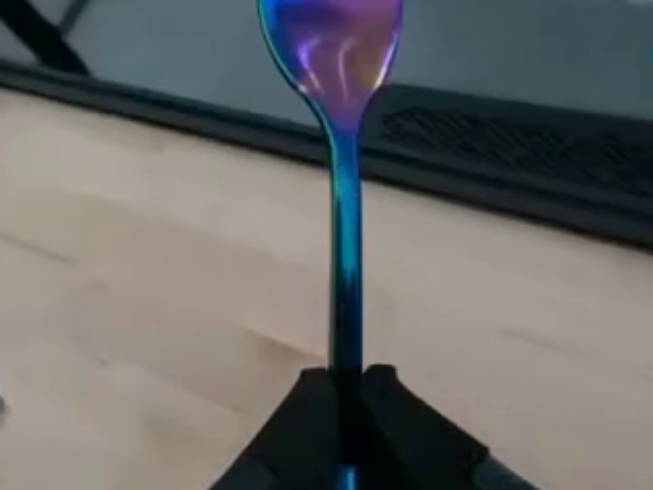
How far from the camera would you say the fork @ 336,27 is? roughly 4.2 inches
Depth estimate for the surface at 454,173, please. roughly 15.3 inches
What depth does the camera see the surface at 485,367 at? roughly 13.8 inches
